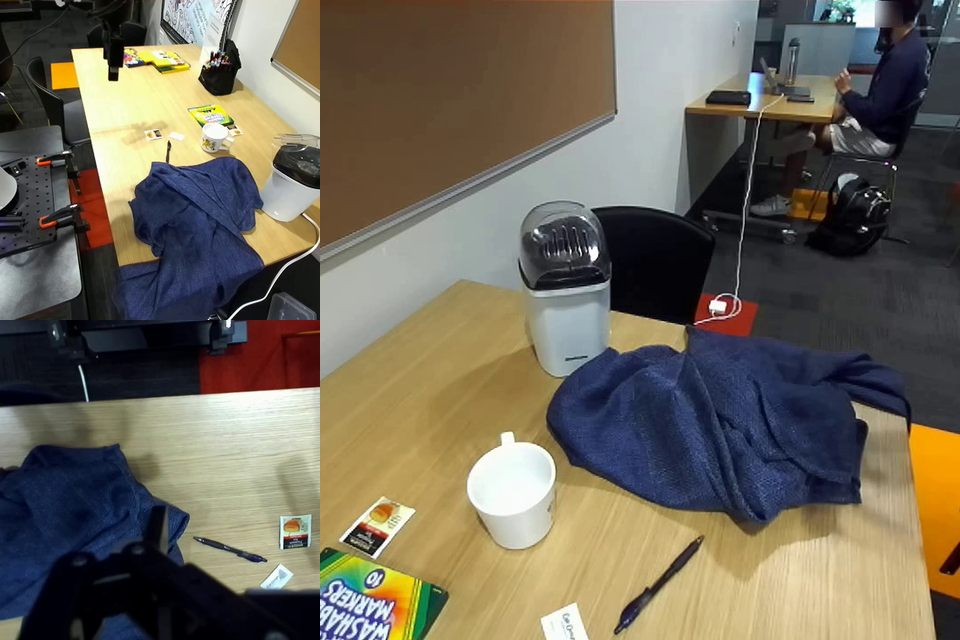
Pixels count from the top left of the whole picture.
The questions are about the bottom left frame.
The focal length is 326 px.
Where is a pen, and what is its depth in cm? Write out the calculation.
Pixel: (230, 550)
Edge pixels: (192, 537), (265, 561)
Span in pixels = √((265 − 192)² + (561 − 537)²) = 77 px
Actual span ≈ 14.3 cm
Depth = focal length × actual span / span in pixels = 326 × 14.3 / 77 = 60.5 cm
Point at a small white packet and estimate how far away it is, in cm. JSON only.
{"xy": [276, 576], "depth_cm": 61.1}
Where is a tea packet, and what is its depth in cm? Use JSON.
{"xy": [296, 531], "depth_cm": 59.2}
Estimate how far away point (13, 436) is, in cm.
50.8
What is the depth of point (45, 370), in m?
1.270
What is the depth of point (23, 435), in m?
0.509
